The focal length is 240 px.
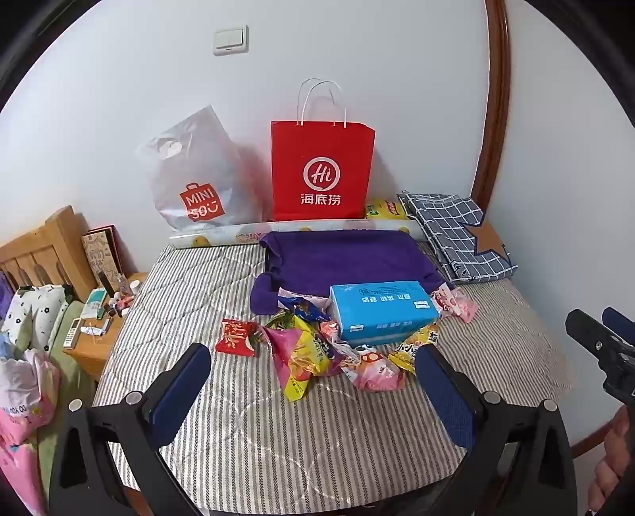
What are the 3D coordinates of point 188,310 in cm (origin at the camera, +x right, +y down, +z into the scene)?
(-22.2, 6.1, 39.1)

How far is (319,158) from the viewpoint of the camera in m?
0.499

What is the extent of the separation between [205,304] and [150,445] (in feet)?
1.289

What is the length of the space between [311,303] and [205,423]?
213mm

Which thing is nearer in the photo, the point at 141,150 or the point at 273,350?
the point at 273,350

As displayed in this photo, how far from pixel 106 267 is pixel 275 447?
828 mm

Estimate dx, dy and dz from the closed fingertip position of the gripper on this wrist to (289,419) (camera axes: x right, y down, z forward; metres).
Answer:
(-0.029, 0.138, 0.126)

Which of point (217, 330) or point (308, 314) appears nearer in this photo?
point (308, 314)

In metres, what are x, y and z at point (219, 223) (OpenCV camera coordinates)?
(-0.219, -0.122, 0.531)

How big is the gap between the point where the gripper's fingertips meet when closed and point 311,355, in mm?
150

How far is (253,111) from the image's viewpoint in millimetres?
499

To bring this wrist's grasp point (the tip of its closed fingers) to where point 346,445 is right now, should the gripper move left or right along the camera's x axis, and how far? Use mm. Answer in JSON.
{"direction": "right", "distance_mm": 39}

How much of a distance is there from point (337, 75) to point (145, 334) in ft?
2.330

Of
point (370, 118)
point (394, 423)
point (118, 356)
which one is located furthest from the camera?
point (370, 118)

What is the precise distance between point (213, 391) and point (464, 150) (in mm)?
902

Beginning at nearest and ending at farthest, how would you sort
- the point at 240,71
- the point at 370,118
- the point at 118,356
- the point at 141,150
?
the point at 118,356 < the point at 141,150 < the point at 240,71 < the point at 370,118

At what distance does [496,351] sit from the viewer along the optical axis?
1.079ft

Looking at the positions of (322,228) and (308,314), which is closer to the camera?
(308,314)

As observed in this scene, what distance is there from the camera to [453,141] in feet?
1.932

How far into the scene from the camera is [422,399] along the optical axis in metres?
0.276

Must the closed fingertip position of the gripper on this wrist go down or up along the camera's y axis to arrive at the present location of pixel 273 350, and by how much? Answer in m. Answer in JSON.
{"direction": "down", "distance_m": 0.054}

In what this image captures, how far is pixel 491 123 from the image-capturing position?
0.511 metres

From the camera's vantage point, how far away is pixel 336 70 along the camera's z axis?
1.476 feet

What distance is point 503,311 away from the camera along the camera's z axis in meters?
0.407

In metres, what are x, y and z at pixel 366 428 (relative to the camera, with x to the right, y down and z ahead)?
(0.065, 0.185, 0.250)

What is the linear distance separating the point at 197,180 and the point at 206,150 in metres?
0.074

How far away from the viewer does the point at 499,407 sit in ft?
0.182
